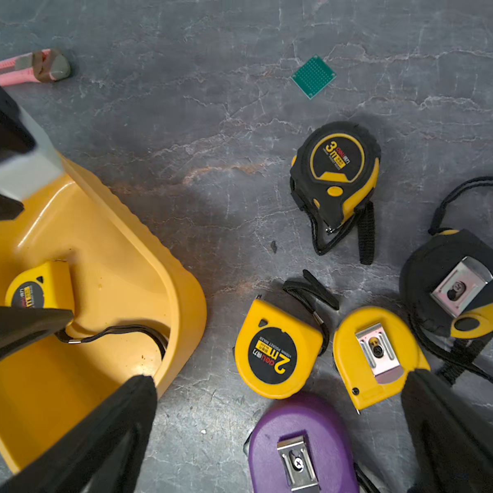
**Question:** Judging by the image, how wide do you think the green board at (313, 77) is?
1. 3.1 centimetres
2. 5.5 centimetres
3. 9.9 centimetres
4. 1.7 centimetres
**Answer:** 1

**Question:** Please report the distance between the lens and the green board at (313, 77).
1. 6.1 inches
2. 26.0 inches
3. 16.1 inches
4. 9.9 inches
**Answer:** 4

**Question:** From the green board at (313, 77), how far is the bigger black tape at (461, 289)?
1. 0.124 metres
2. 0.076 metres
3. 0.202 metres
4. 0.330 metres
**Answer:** 3

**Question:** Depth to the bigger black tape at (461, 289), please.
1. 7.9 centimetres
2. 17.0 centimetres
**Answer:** 2

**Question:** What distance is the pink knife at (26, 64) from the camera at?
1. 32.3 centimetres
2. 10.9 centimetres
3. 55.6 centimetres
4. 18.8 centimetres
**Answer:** 1

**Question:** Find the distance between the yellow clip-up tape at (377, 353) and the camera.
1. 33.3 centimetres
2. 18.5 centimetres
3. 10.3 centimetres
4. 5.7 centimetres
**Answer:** 2

